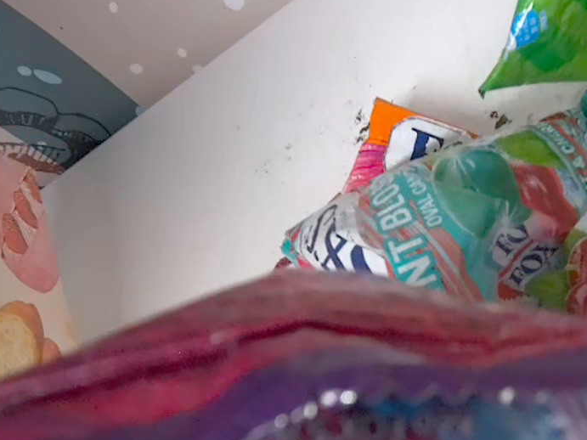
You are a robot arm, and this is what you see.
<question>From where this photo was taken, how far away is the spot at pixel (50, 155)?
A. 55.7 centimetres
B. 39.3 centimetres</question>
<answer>A</answer>
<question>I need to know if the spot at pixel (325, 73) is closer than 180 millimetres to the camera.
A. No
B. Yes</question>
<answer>A</answer>
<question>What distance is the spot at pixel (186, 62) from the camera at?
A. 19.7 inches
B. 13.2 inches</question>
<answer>A</answer>
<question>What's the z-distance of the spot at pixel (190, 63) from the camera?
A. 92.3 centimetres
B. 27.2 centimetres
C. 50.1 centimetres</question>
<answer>C</answer>
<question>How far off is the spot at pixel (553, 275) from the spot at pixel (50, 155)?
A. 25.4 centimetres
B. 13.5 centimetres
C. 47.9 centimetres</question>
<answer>C</answer>
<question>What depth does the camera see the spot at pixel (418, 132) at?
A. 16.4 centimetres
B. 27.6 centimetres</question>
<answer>B</answer>
